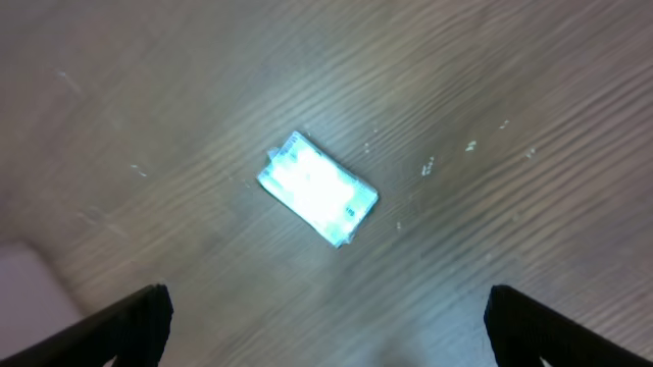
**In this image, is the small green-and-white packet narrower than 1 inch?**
no

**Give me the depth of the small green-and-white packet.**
10.5 inches

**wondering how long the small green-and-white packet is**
4.0 inches

